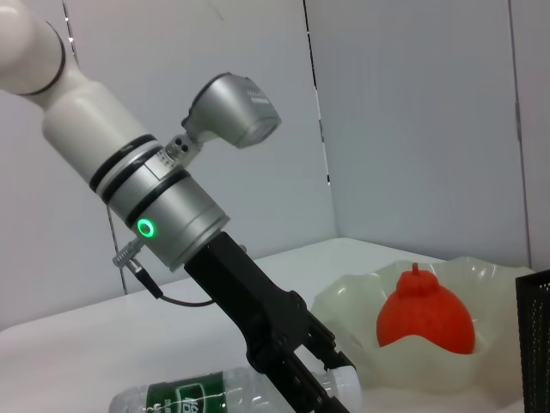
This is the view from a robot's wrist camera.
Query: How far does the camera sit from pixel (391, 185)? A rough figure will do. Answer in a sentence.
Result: Relative to the camera, pixel (391, 185) sits at a depth of 33 in.
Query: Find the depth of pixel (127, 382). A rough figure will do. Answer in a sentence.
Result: The camera sees pixel (127, 382) at a depth of 20 in.
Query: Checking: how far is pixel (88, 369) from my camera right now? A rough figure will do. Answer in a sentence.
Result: The estimated depth of pixel (88, 369) from the camera is 22 in.
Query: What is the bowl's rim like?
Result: Wavy, scalloped
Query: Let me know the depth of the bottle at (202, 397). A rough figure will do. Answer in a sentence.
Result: From the lens, the bottle at (202, 397) is about 14 in away.
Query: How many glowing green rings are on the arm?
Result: One
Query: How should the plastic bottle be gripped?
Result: Grip it gently but firmly so the thin plastic doesn't crush or slip.
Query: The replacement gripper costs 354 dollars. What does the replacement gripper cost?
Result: 354 dollars
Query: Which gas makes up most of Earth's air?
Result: Nitrogen
